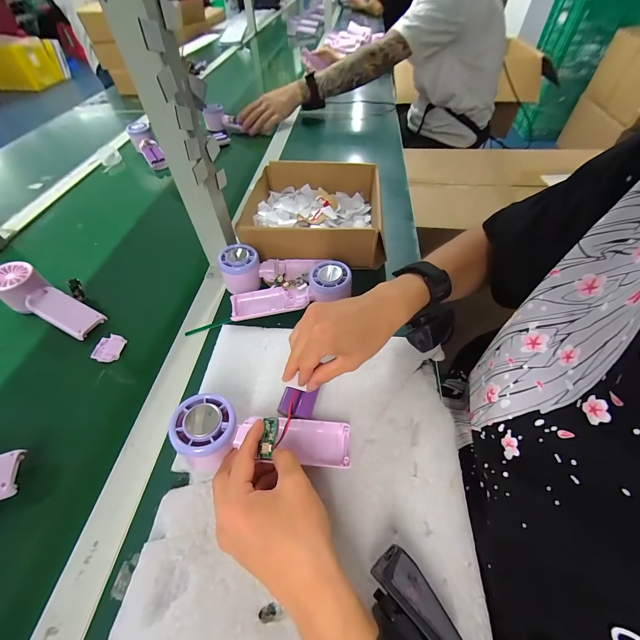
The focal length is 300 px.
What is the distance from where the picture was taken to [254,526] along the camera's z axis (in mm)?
203

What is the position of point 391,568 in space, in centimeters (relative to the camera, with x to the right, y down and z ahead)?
(5.1, 17.7, 21.2)

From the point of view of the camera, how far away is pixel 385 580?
0.677ft

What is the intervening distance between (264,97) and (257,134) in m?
0.089

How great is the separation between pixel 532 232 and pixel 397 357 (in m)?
0.188

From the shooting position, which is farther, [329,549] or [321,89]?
[321,89]

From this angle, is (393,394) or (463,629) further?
(393,394)

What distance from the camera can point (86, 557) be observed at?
0.259 meters

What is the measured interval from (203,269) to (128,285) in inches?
4.90

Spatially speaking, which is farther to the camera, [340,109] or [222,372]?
[340,109]

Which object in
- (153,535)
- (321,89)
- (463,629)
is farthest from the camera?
(321,89)

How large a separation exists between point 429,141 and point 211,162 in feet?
3.437

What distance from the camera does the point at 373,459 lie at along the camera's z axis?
0.961 feet

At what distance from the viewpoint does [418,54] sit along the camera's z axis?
2.900 ft

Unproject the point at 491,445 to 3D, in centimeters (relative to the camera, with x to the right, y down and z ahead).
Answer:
(14.5, 10.7, 25.1)

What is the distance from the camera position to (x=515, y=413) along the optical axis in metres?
0.238

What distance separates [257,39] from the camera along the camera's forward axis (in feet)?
5.286

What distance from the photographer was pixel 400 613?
197mm

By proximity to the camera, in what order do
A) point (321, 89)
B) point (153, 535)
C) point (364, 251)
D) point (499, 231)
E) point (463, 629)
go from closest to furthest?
point (463, 629)
point (153, 535)
point (499, 231)
point (364, 251)
point (321, 89)

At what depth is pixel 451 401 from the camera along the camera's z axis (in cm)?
37.4

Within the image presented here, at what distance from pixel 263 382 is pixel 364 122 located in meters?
0.874

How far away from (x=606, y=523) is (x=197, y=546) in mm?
290

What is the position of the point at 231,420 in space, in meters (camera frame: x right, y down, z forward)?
(-0.081, 0.092, 0.270)
